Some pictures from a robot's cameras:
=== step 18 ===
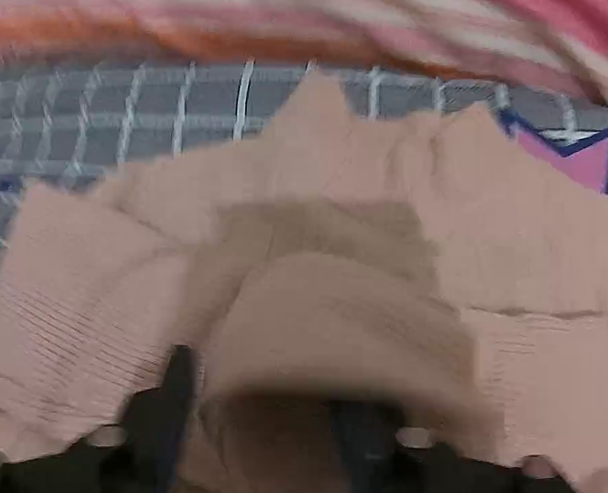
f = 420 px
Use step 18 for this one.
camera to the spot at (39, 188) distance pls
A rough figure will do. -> About 204 mm
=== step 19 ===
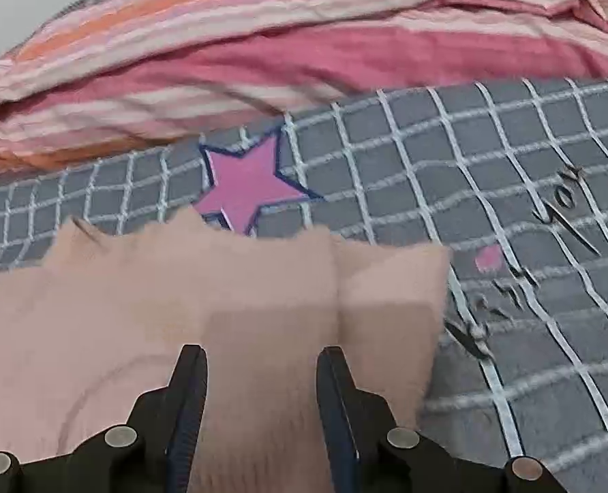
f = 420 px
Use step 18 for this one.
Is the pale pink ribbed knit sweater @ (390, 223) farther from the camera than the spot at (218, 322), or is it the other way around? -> The pale pink ribbed knit sweater @ (390, 223)
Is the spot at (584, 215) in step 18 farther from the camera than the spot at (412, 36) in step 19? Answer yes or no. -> No
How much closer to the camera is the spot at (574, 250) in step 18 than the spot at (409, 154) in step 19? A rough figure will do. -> 137 mm
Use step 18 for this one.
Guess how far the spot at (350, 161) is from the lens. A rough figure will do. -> About 216 mm
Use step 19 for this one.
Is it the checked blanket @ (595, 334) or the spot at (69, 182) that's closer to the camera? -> The checked blanket @ (595, 334)
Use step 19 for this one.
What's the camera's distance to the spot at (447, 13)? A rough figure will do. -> About 337 mm
